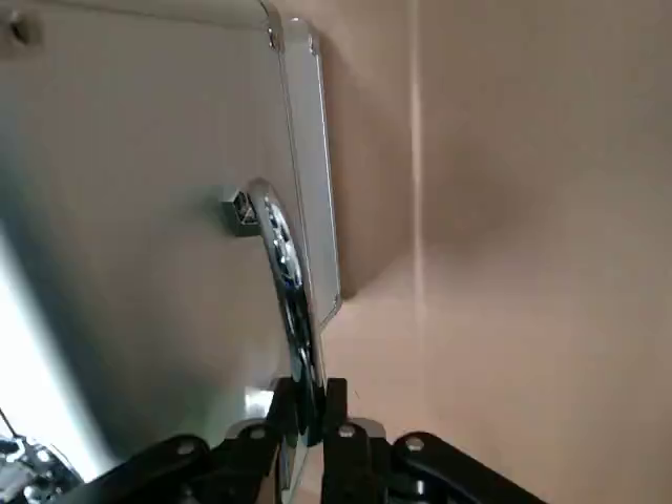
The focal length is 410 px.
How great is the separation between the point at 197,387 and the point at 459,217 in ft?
0.761

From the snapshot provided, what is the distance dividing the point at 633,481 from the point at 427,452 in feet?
1.202

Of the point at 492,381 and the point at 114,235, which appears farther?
the point at 492,381

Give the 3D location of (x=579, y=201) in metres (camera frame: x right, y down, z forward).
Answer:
(0.162, -0.035, 0.270)

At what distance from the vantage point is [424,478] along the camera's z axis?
0.094 meters

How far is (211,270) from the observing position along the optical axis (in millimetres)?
161

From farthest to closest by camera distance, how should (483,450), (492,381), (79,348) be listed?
(483,450) → (492,381) → (79,348)

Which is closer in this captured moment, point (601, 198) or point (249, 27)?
point (249, 27)

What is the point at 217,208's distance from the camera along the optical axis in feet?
0.543

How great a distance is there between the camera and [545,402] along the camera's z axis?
349mm

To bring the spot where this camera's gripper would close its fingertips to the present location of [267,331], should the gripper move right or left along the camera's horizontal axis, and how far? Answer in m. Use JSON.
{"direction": "left", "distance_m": 0.025}

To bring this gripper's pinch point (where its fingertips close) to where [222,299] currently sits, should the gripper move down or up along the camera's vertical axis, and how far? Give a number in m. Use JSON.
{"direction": "up", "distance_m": 0.036}

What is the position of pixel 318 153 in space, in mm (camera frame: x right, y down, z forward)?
(-15, -78, 318)

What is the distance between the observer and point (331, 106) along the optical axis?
12.53 inches

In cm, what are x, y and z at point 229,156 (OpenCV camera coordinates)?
(-4.6, -4.2, 17.4)

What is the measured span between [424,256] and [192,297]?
9.04 inches

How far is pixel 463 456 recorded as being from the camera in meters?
0.098

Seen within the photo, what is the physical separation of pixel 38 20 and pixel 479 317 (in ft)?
1.081

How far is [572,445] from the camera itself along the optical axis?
0.356 meters

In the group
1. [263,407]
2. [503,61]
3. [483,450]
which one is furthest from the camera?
[483,450]

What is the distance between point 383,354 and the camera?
40.8cm

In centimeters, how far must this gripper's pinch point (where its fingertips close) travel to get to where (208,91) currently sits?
12.6

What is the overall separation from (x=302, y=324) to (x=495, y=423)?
12.83 inches

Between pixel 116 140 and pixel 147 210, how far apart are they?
0.90 inches

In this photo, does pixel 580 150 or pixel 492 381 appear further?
pixel 492 381

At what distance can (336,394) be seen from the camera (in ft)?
0.439

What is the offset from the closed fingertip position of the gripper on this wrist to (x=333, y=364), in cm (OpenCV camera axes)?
(0.4, 6.8, 29.3)
